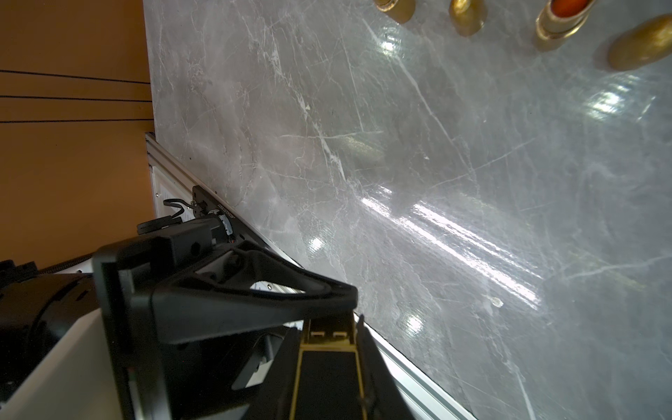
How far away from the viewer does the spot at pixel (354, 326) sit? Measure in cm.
9.1 cm
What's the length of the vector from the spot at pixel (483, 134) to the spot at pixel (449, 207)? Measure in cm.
5.8 cm
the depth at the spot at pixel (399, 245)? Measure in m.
0.241 m
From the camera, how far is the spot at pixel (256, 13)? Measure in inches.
10.6 in
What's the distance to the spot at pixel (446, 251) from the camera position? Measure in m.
0.215 m
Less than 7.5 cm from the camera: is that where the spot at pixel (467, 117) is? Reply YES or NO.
NO
